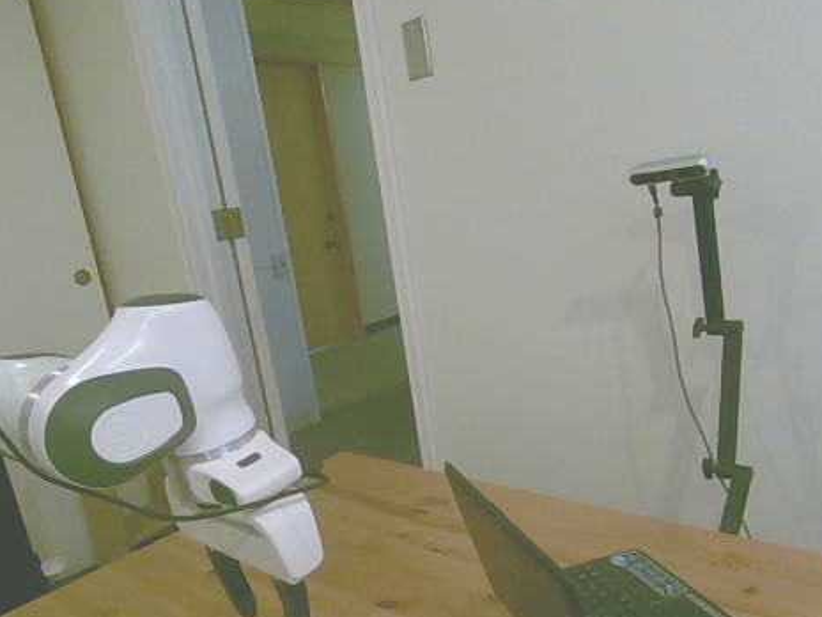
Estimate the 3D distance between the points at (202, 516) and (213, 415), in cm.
13.2
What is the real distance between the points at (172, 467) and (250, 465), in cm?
7.0
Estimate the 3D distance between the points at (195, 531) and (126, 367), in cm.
22.6
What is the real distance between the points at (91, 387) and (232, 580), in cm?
28.6
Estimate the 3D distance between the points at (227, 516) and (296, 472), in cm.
9.1
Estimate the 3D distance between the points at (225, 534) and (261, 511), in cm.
9.3
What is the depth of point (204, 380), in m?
0.58
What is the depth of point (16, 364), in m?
0.57
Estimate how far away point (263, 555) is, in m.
0.61
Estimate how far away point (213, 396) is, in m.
0.58
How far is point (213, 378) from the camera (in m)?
0.58
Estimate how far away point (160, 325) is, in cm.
55.4
